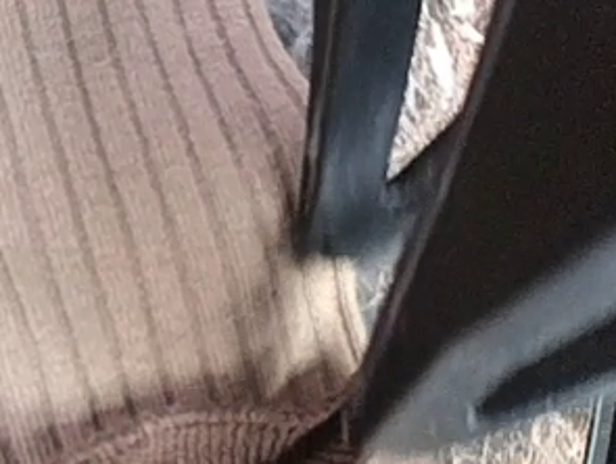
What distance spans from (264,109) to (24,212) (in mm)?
42

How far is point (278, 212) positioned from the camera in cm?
11.2

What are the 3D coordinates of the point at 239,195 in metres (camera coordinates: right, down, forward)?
(-0.010, -0.006, 0.108)

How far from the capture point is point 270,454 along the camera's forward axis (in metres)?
0.10

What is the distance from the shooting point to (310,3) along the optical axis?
5.15 inches

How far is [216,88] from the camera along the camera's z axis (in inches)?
4.30

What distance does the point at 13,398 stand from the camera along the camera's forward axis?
0.283 ft

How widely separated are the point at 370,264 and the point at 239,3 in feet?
0.17

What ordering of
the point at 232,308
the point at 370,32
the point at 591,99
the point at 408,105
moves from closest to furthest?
1. the point at 591,99
2. the point at 370,32
3. the point at 232,308
4. the point at 408,105

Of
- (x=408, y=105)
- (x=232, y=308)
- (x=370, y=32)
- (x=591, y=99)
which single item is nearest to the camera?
(x=591, y=99)

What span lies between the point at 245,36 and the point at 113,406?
0.06m

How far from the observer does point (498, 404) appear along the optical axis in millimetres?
77

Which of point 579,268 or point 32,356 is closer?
point 579,268

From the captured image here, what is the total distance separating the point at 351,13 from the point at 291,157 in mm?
37

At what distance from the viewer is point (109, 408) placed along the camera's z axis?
0.304ft

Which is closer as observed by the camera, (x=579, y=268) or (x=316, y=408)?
(x=579, y=268)

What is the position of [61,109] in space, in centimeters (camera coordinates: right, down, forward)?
(-3.4, -1.7, 9.5)

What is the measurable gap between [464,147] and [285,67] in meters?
0.07

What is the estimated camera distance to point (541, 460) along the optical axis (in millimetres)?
154

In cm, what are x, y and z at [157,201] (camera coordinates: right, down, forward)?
(-2.1, -0.4, 10.1)

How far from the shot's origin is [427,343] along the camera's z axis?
0.06 m

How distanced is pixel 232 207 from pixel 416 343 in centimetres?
4.8
